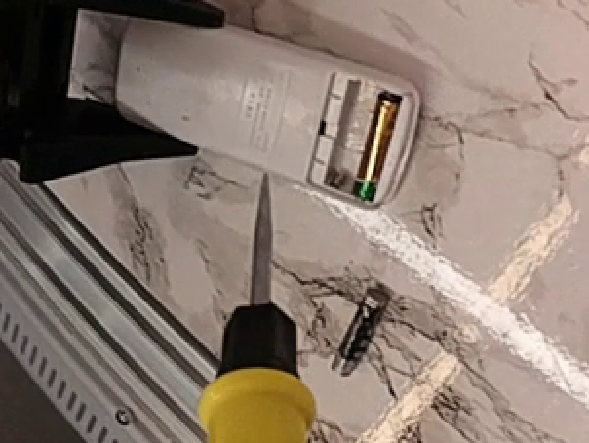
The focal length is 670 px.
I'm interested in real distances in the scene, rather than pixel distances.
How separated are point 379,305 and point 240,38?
127mm

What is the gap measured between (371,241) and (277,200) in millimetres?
49

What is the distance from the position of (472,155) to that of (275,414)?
0.599ft

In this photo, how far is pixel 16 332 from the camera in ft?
1.412

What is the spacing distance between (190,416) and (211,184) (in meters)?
0.132

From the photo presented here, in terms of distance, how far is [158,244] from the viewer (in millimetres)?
348

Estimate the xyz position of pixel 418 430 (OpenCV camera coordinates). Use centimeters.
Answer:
(5.5, 9.3, 28.8)

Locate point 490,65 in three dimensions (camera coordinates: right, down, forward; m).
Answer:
(0.075, -0.058, 0.245)

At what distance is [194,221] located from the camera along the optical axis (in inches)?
13.08

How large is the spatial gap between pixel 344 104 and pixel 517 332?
0.114 meters

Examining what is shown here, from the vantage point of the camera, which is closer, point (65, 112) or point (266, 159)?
point (266, 159)

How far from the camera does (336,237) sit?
0.293 m

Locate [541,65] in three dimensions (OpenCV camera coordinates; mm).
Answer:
(93, -56, 235)

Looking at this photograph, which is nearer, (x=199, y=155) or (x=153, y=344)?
(x=199, y=155)

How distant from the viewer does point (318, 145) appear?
26.5 cm

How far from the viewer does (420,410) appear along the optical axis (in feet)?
0.938

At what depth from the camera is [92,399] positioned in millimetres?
399

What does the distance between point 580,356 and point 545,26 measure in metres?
0.126

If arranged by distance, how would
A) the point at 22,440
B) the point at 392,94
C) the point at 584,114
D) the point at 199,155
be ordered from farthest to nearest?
1. the point at 22,440
2. the point at 199,155
3. the point at 392,94
4. the point at 584,114

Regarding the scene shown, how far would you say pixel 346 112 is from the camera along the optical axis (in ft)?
0.849

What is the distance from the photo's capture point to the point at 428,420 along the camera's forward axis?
28.5 centimetres

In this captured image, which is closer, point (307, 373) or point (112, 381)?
point (307, 373)

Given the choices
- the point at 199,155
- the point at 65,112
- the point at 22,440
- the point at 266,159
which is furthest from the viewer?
the point at 22,440
